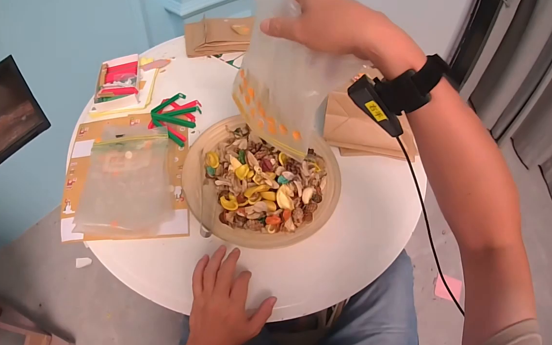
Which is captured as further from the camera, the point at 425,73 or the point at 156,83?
the point at 156,83

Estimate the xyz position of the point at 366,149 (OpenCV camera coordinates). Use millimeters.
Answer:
(201, -50, 640)

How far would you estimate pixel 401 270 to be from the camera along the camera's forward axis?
0.601 meters

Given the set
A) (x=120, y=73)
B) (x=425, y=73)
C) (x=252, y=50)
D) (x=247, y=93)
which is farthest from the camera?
(x=120, y=73)

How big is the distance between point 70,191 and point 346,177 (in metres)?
0.607

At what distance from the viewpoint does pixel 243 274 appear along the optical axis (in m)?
0.460

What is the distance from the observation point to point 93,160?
1.832 ft

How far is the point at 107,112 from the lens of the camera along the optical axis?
65.9 centimetres

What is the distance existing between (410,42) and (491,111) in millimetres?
1961

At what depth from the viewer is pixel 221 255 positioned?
1.495 feet

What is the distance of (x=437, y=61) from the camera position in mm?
232

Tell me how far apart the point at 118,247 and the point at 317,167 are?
40.8 cm

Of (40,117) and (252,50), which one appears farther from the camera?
(40,117)

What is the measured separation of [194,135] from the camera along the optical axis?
0.650 m

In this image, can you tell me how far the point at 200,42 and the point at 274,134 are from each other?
1.824 feet

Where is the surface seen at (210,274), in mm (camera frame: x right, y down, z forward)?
(-97, 156, 430)

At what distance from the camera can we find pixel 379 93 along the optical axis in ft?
0.920

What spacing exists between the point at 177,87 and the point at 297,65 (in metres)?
0.522

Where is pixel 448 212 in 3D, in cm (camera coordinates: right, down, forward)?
(19.7, 4.5, 29.7)

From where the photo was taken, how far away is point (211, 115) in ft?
2.289

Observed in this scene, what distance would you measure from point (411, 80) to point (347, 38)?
0.224 feet

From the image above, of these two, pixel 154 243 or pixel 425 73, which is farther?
pixel 154 243

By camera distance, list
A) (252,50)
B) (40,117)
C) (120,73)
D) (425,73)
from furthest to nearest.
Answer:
(40,117) > (120,73) > (252,50) > (425,73)
